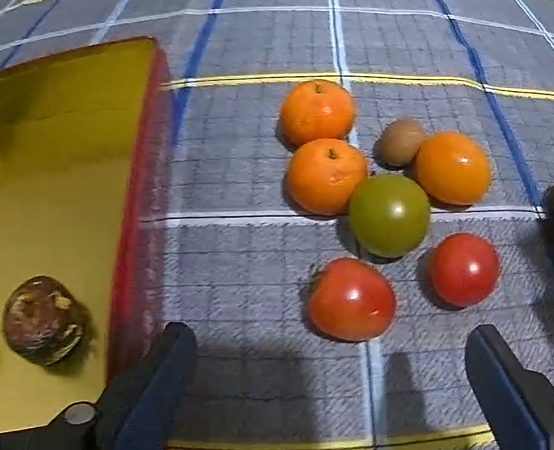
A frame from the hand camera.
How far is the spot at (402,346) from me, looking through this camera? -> Somewhere near 163 mm.
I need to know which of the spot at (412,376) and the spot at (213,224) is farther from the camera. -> The spot at (213,224), I'd say.
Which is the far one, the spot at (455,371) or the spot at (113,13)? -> The spot at (113,13) is further.
